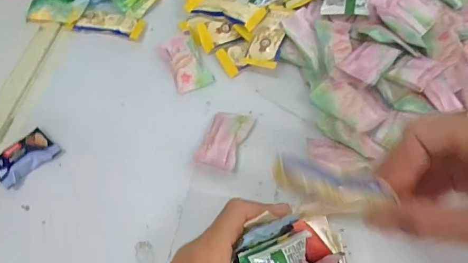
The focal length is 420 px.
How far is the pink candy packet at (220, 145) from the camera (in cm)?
38.0
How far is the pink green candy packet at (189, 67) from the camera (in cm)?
42.4
